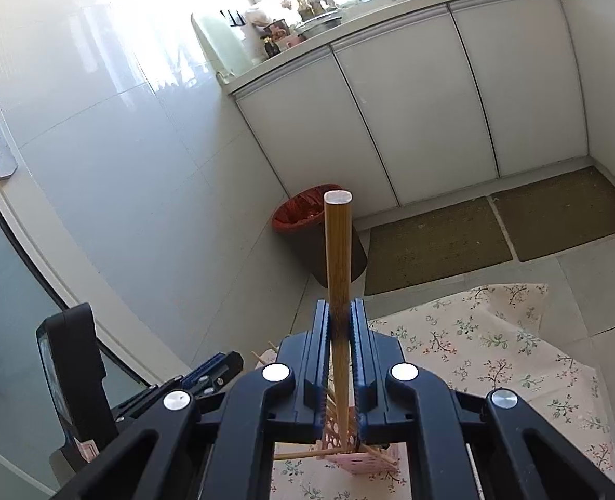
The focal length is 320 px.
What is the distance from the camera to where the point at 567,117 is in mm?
760

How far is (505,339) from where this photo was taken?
0.402m

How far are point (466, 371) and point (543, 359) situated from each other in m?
0.120

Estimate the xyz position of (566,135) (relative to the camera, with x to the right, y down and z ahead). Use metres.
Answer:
(0.912, -0.400, 0.804)

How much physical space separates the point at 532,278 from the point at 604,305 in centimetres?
23.4

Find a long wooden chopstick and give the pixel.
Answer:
(338,248)

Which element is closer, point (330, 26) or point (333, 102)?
point (333, 102)

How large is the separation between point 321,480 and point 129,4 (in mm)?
1211

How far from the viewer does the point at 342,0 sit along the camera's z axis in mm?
1194

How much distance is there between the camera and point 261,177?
1.128 metres

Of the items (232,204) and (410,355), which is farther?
(232,204)

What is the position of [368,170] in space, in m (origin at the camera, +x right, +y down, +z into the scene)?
(0.218, -0.285, 1.116)

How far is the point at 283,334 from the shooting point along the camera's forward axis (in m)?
1.035

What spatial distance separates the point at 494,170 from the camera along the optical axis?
988 mm

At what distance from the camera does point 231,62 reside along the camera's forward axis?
1.031 m

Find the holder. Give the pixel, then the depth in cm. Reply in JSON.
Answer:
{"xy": [364, 458], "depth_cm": 31.2}

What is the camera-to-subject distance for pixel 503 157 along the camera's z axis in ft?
3.086

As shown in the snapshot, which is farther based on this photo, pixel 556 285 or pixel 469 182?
pixel 469 182

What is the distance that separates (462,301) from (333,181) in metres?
0.786
